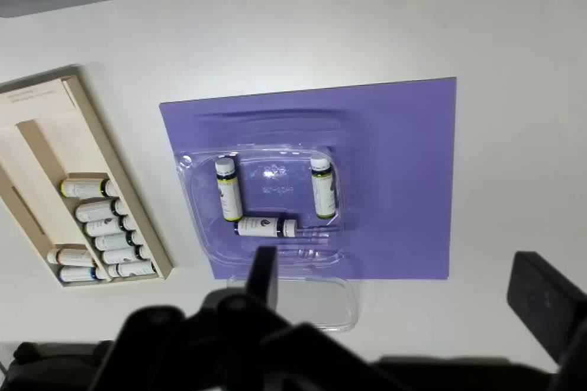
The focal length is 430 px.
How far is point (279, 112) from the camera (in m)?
0.48
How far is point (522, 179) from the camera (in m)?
0.49
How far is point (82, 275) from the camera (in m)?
0.63
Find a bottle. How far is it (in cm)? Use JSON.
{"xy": [224, 163], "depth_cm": 51.2}
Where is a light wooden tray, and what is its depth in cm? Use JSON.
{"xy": [32, 125], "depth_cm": 54.4}
